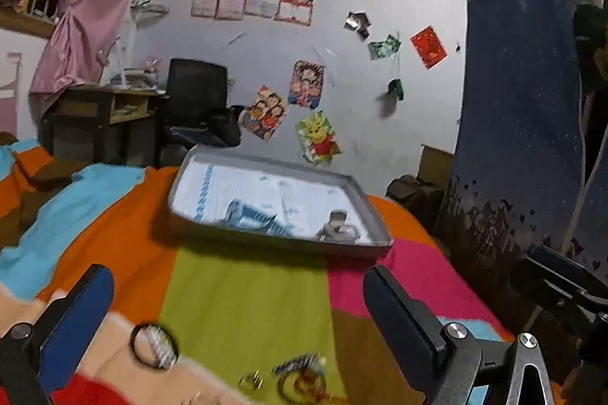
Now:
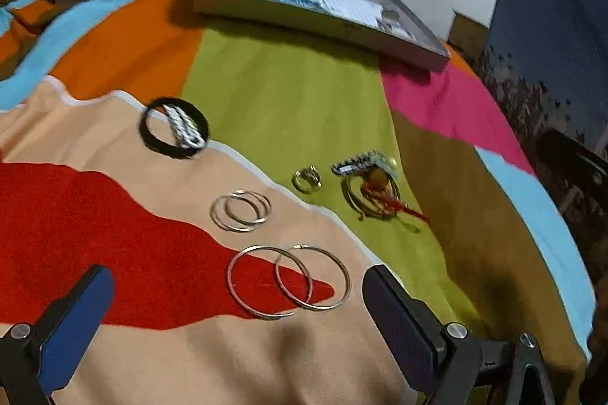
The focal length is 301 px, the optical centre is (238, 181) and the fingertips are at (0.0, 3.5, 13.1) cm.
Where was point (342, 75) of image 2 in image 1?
[292, 285]
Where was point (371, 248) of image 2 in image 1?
out of view
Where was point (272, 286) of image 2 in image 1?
out of view
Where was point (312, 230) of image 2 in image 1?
out of view
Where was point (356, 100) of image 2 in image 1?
[301, 306]
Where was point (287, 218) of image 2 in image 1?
out of view
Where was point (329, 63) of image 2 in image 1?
[281, 275]
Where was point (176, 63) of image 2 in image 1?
[156, 285]
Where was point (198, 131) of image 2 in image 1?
[172, 348]
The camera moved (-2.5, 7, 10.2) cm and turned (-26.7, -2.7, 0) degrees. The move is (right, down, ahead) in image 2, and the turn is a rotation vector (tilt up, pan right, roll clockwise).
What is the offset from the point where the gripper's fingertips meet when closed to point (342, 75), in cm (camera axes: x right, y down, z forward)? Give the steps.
Same point in image 1: (292, 285)
Lens distortion: too large to triangulate
Estimated depth ≈ 30.6 cm
Right of the camera ≈ 11.6 cm
Down from the camera ≈ -11.9 cm
From the fingertips = (right, down, depth) - fingertips = (11.6, -11.9, 30.6) - (0.0, 3.5, 13.1) = (11.6, -15.4, 17.5) cm
If I closed now, would that point be between the fingertips? no
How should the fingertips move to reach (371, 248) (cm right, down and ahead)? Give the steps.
Same point in image 1: out of view, so can't triangulate
Estimated depth ≈ 18.0 cm
Right of the camera ≈ 8.7 cm
Down from the camera ≈ 4.4 cm
From the fingertips = (right, down, depth) - fingertips = (8.7, 4.4, 18.0) - (0.0, 3.5, 13.1) = (8.7, 0.9, 4.9) cm
If I closed now, would that point be between the fingertips? no
